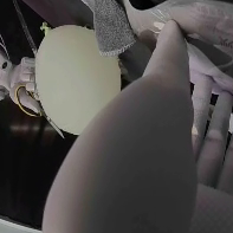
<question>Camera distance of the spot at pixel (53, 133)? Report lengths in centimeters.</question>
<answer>139.3 centimeters</answer>
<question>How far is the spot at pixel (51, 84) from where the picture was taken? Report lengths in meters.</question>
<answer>0.265 meters</answer>
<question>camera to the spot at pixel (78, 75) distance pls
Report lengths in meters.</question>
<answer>0.261 meters</answer>
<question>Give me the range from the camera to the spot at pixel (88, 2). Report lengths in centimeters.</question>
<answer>18.7 centimeters</answer>
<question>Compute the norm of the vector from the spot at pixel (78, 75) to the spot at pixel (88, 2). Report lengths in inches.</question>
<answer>3.9 inches</answer>
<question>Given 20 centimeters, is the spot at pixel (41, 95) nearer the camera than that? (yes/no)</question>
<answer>No</answer>
